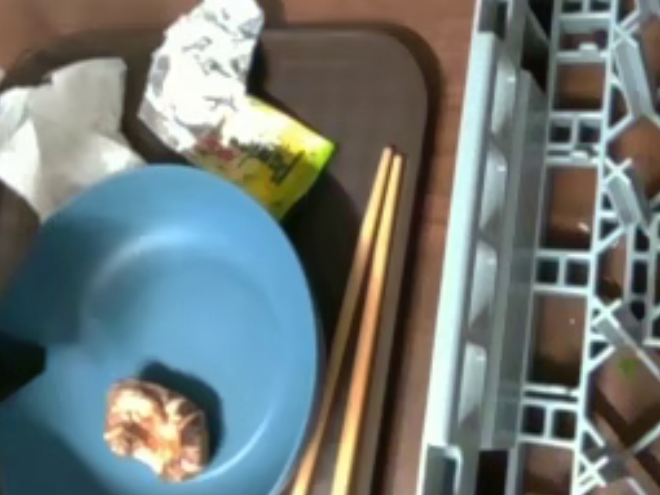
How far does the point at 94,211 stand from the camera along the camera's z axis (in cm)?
46.6

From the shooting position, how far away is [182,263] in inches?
18.68

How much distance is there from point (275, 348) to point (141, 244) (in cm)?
10.3

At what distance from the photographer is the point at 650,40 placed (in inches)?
15.34

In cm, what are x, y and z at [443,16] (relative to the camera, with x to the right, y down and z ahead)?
(6.2, -12.5, 44.6)

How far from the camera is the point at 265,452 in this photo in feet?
1.401

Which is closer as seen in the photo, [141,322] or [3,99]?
[141,322]

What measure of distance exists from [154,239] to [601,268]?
0.245 m

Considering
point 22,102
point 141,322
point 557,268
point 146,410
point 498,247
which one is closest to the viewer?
point 498,247

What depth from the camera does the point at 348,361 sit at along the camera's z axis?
427 mm

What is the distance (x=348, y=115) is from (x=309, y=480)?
19.0 centimetres

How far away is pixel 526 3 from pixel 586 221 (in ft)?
0.341

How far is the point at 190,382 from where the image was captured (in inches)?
18.12

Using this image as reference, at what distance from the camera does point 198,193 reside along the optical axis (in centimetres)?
44.1

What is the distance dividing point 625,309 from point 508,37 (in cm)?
12.7

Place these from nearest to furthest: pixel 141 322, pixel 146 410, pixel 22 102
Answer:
pixel 146 410, pixel 141 322, pixel 22 102

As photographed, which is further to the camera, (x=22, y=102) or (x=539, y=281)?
(x=22, y=102)

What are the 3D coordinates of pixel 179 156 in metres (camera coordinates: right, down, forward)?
(-0.087, -0.053, 0.495)

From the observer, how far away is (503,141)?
0.341m

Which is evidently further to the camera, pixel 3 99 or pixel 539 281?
pixel 3 99

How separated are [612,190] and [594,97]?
8.8 cm

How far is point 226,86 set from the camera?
1.535 feet

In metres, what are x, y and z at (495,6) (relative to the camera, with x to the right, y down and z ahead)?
(0.068, -0.099, 0.338)
